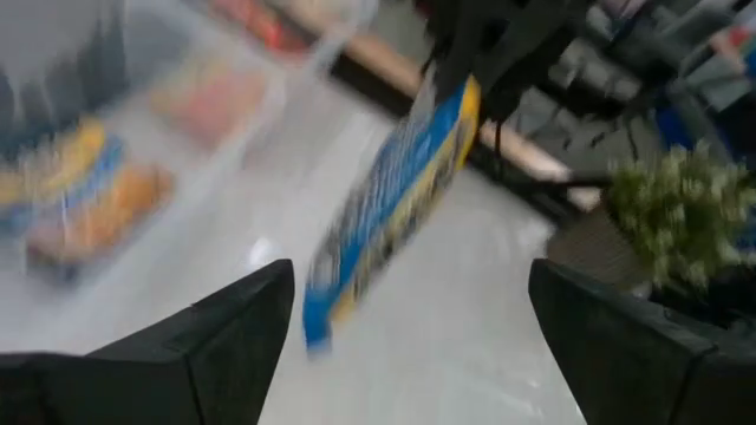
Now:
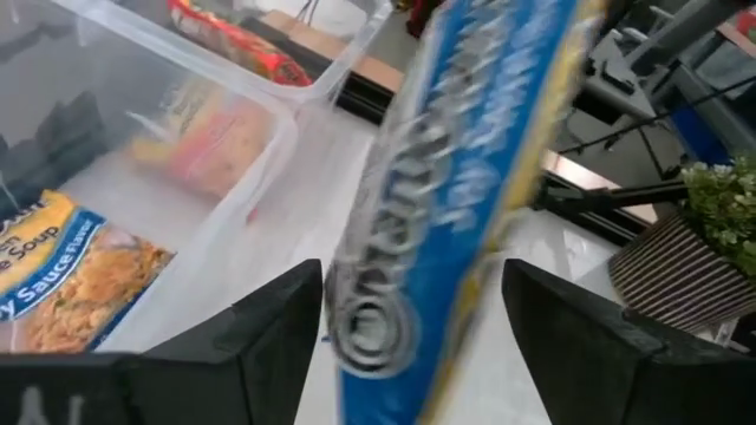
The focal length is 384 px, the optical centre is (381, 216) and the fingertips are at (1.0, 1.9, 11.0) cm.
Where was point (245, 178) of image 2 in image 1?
[239, 130]
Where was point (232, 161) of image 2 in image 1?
[232, 112]
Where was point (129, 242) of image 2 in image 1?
[146, 166]
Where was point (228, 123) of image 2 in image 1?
[234, 79]
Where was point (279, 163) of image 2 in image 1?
[269, 119]
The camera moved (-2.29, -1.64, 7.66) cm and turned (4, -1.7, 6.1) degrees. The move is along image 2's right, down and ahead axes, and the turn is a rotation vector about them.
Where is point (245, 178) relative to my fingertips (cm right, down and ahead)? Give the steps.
Match in image 1: (239, 130)
Lens distortion: small
Without the rotation = (239, 130) rotated by (-4, 1.7, -6.1) degrees = (247, 173)
Shift in y = 173 - 178 = -5 px, too small to triangulate
Depth: about 17.5 cm
Right of the camera = (x - centre x) * depth / focal length = (245 - 381) * 17.5 / 384 = -6.2 cm
Down from the camera = (y - centre y) * depth / focal length = (178 - 216) * 17.5 / 384 = -1.7 cm
Offset = (right, down, depth) - fingertips = (-6.2, -1.7, 17.5) - (1.0, 1.9, 11.0) = (-7.2, -3.6, 6.5) cm
Would the fingertips close on that exact spot? no
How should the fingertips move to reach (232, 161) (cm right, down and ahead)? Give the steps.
Match in image 1: (232, 112)
Lens distortion: small
Without the rotation = (232, 112) rotated by (-4, 1.7, -6.1) degrees = (239, 157)
Shift in x = 239 - 232 = 7 px, too small to triangulate
Depth: about 29.2 cm
Right of the camera = (x - centre x) * depth / focal length = (232 - 381) * 29.2 / 384 = -11.3 cm
Down from the camera = (y - centre y) * depth / focal length = (161 - 216) * 29.2 / 384 = -4.2 cm
Offset = (right, down, depth) - fingertips = (-11.3, -4.2, 29.2) - (1.0, 1.9, 11.0) = (-12.3, -6.1, 18.2) cm
Would the fingertips close on that exact spot? no
